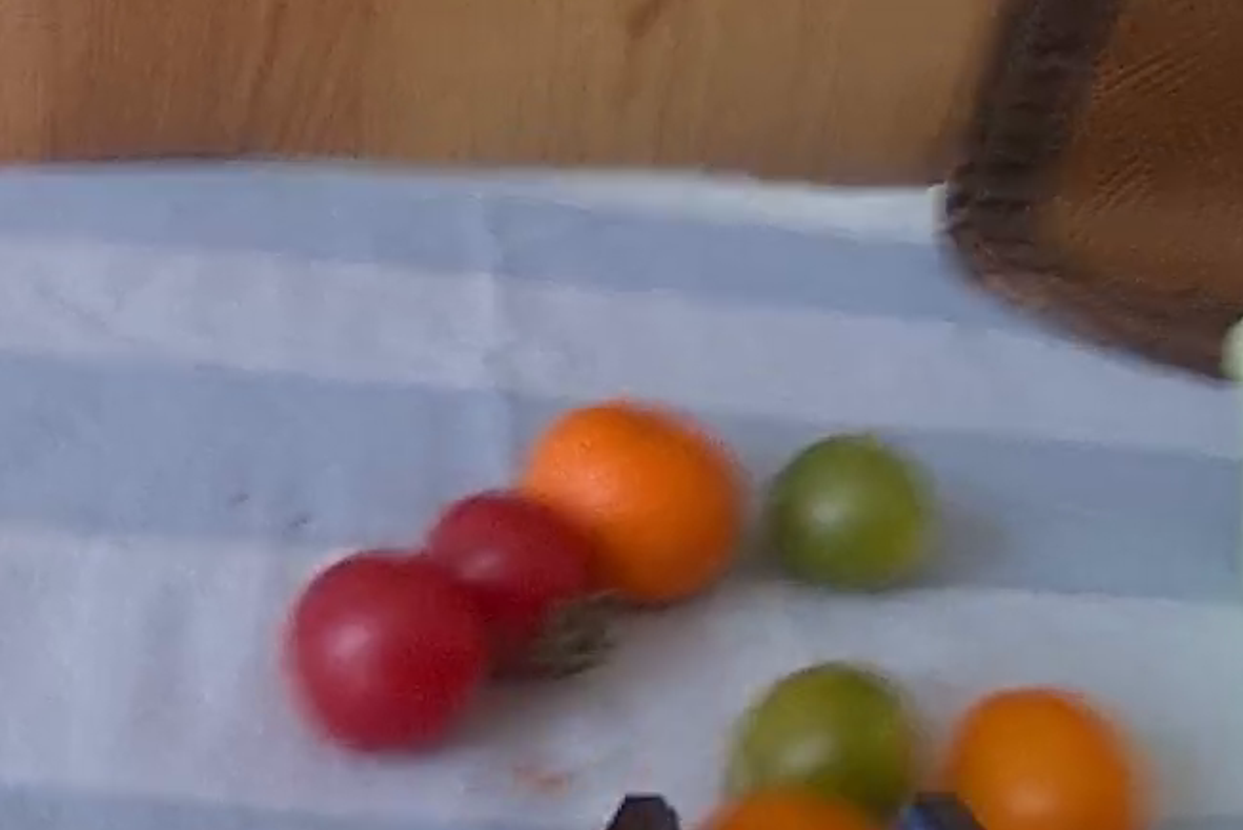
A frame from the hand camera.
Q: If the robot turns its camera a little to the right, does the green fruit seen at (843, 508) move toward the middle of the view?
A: Yes
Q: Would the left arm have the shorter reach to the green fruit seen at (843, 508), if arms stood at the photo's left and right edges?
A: No
